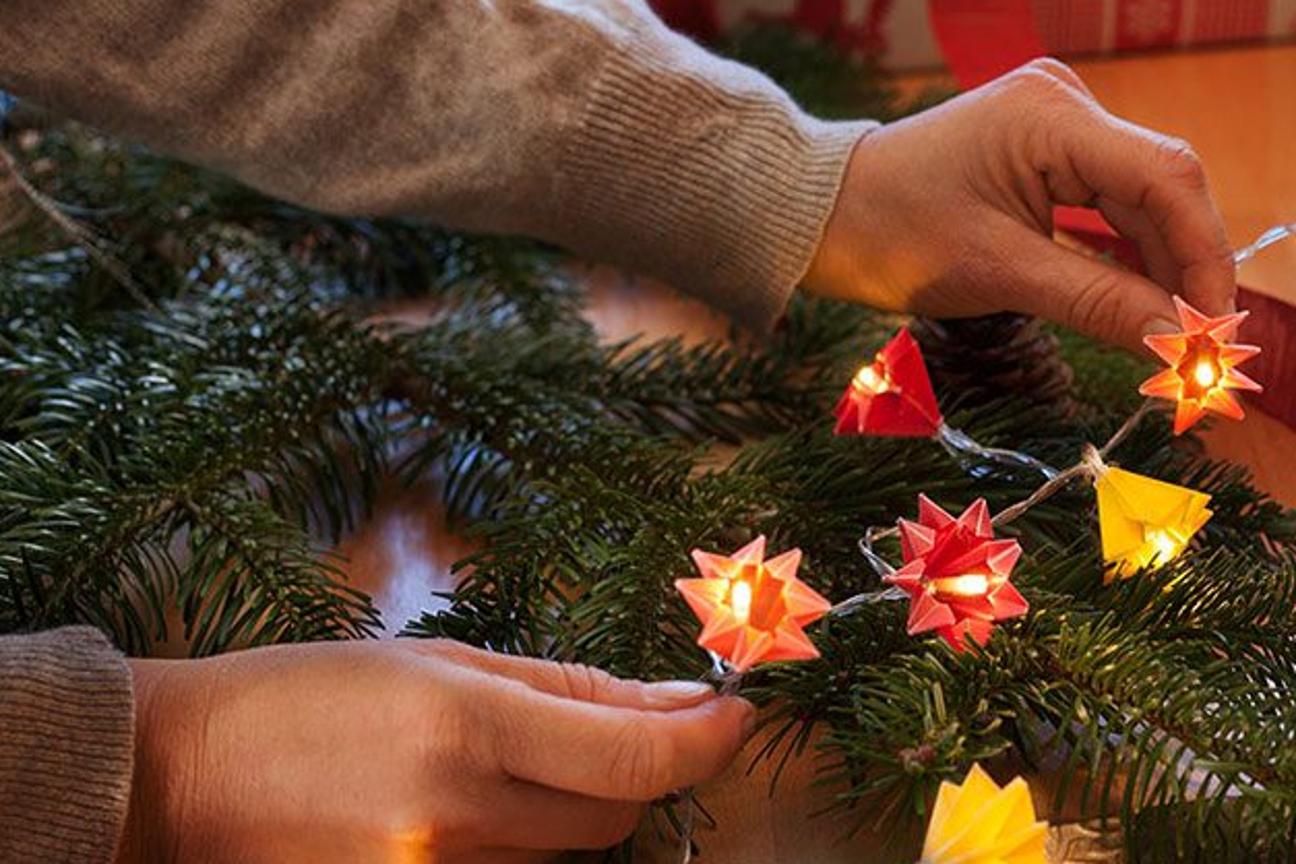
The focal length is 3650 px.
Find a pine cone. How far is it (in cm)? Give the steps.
Position in the image: (997, 362)
Edge pixels: (916, 337), (1071, 383)
Apparent size = sqrt((1071 - 916)**2 + (383 - 337)**2) = 162 px
Actual size ~ 6.0 cm
Distance = focal length * actual size / apparent size = 3650 * 6.0 / 162 = 135.2 cm
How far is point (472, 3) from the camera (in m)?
1.367
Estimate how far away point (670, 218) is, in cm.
138.5
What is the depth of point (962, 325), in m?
1.364
